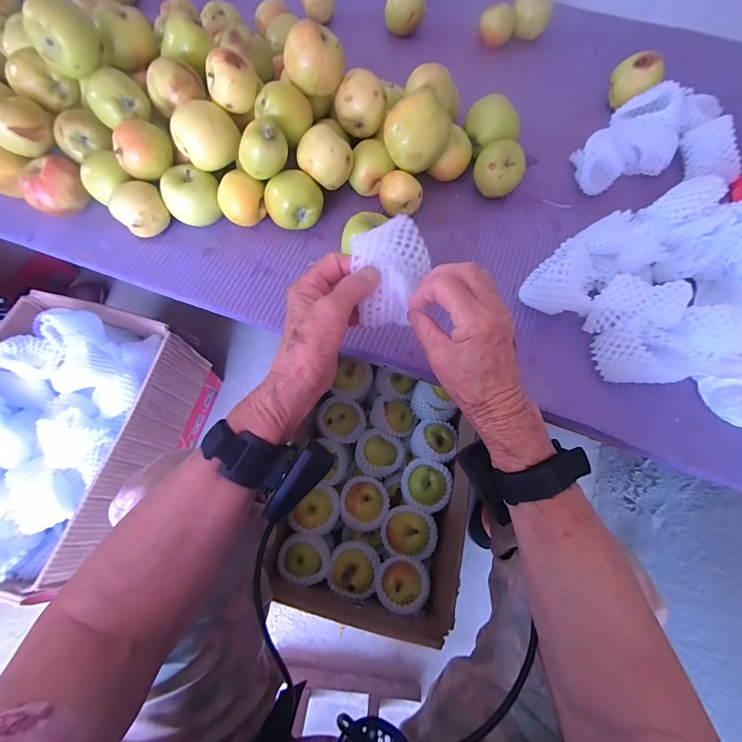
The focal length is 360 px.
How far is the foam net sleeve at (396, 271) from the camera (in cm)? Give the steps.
Edges: (399, 214), (400, 326)
Physical size ≈ 9.7 cm
Size in pixels = √((400 − 399)² + (326 − 214)²) = 112 px
Depth = focal length × physical size ÷ size in pixels = 360 × 9.7 ÷ 112 = 31.2 cm
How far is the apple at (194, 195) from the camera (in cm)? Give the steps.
Edges: (159, 190), (217, 190)
Physical size ≈ 7.0 cm
Size in pixels = 217 − 159 = 58 px
Depth = focal length × physical size ÷ size in pixels = 360 × 7.0 ÷ 58 = 43.4 cm
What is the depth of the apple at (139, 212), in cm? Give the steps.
Edges: (117, 187), (165, 229)
Physical size ≈ 7.7 cm
Size in pixels = √((165 − 117)² + (229 − 187)²) = 64 px
Depth = focal length × physical size ÷ size in pixels = 360 × 7.7 ÷ 64 = 43.3 cm
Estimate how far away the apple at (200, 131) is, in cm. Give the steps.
Edges: (206, 100), (206, 171)
Physical size ≈ 8.1 cm
Size in pixels = 171 − 100 = 71 px
Depth = focal length × physical size ÷ size in pixels = 360 × 8.1 ÷ 71 = 41.1 cm
